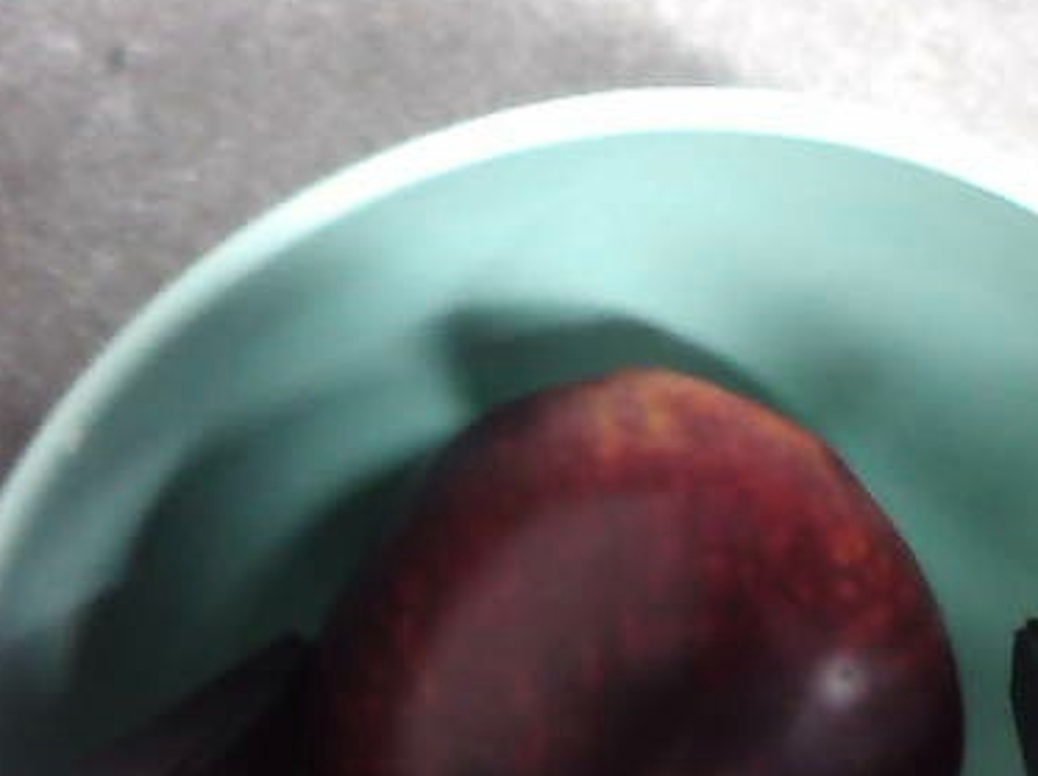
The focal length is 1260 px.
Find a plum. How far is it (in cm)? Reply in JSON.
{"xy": [635, 705], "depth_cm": 9.8}
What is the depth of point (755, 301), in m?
0.137
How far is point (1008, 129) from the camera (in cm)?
16.4
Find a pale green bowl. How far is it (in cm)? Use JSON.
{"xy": [677, 115], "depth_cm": 9.9}
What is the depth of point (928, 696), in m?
0.108
